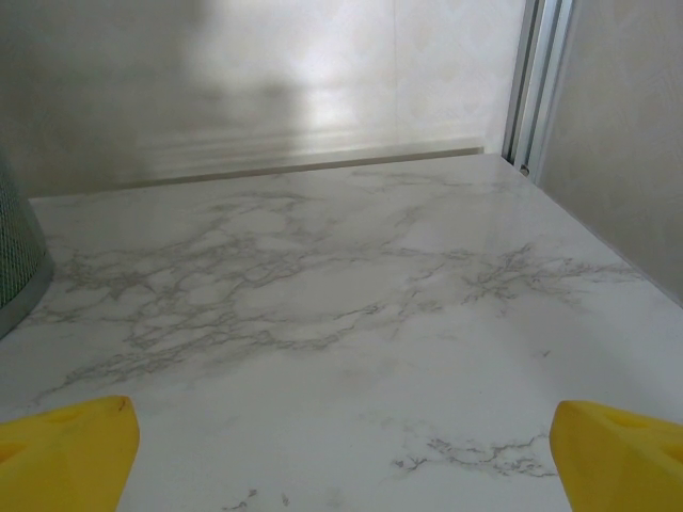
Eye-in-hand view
**how much behind the surface at [123, 483] is the surface at [146, 213]
Reply in plain English.**
Roughly 31.1 centimetres farther from the camera.

**Say the depth of the surface at [672, 207]. Reply in plain English.**
33.5 centimetres.

**Is the surface at [314, 417] farther from the camera than the surface at [218, 184], or is it the other way around? Reply in plain English.**
The surface at [218, 184] is farther.

**Work out how far the surface at [355, 312] is from the camera's viewpoint. Reply in plain English.**
About 27.5 centimetres.

**Could you work out the distance between the surface at [388, 372] and the surface at [218, 184]? Reply in plain English.**
About 30.3 centimetres.

**The surface at [355, 312] is how far from the surface at [314, 417]? Reply in plain English.**
Roughly 8.1 centimetres in a straight line.

**Need depth of the surface at [388, 372] from the camera. Reply in plain English.**
Approximately 23.3 centimetres.

**In the actual world, the surface at [672, 207] is how far from the surface at [146, 213]? Reply in plain English.**
Close to 45.8 centimetres.

